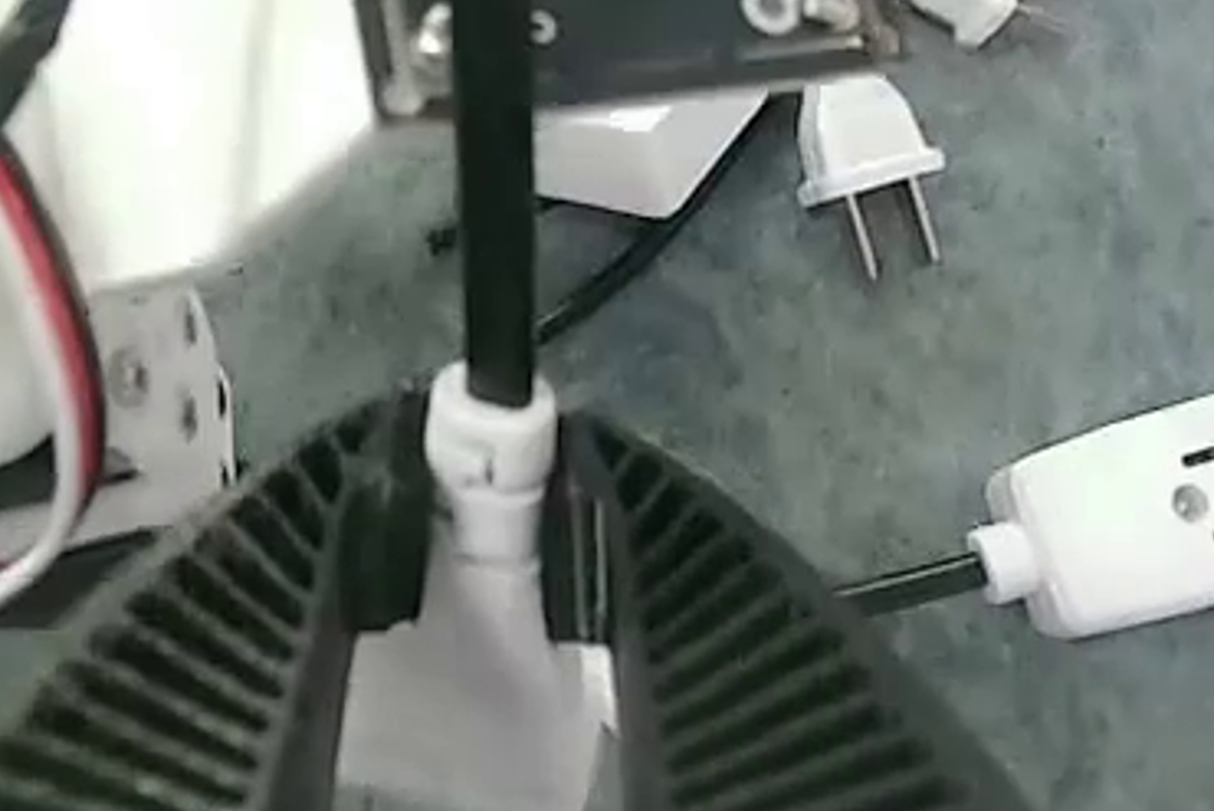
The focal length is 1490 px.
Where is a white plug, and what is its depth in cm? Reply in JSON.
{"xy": [1202, 504], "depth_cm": 22.8}
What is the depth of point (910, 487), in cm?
24.5
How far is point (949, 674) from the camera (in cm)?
23.4
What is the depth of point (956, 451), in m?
0.248
